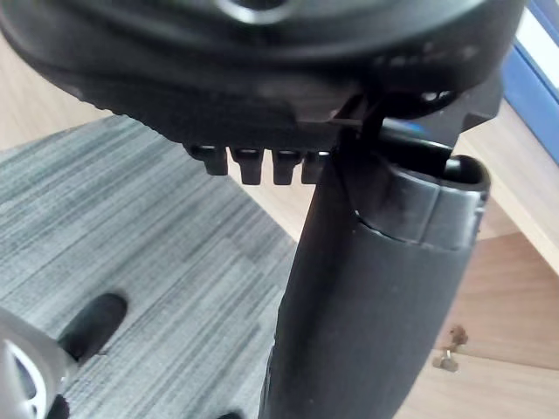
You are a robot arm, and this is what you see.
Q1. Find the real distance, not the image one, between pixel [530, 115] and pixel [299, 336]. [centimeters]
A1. 42.3 cm.

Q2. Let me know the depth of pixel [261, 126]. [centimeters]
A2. 6.8 cm.

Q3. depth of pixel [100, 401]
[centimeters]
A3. 45.7 cm.

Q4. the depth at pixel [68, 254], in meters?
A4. 0.490 m.

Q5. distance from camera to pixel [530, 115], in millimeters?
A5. 316 mm.

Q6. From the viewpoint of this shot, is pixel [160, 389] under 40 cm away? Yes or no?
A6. No.

